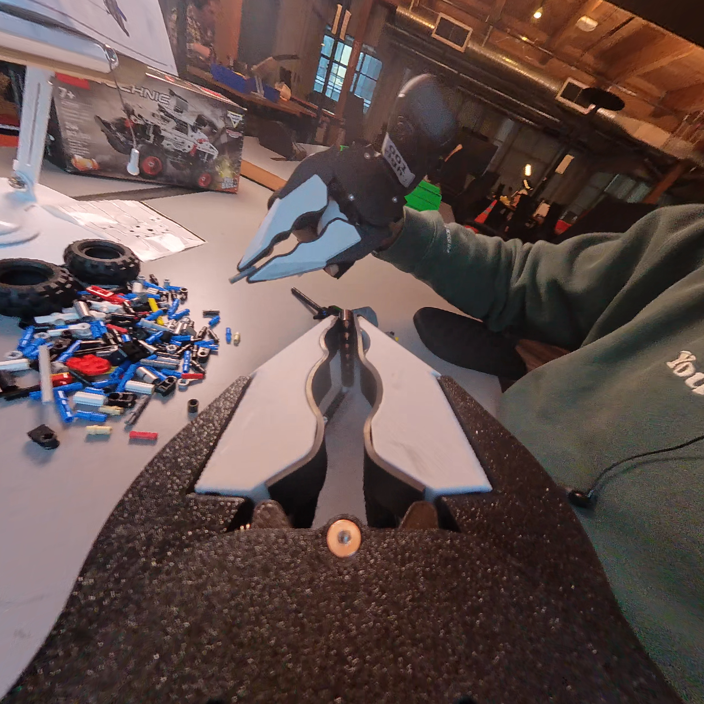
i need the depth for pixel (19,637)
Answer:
0.119 meters.
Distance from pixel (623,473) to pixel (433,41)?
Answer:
7.008 meters.
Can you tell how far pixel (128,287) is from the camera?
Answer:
0.280 meters.
